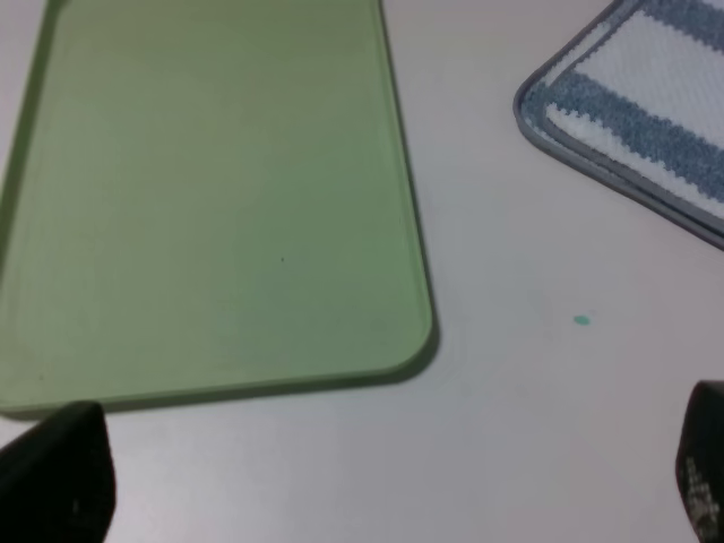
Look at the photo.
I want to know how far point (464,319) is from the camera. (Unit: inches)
Estimated at 16.0 inches.
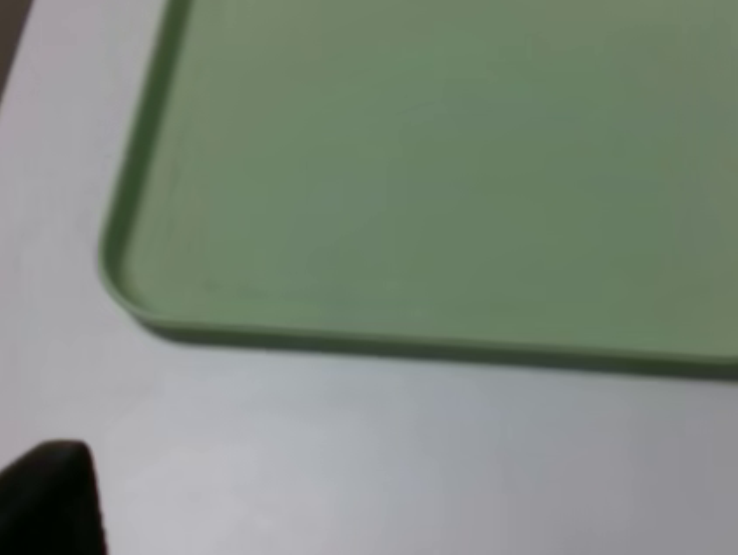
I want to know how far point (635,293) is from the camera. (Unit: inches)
Estimated at 15.2 inches.
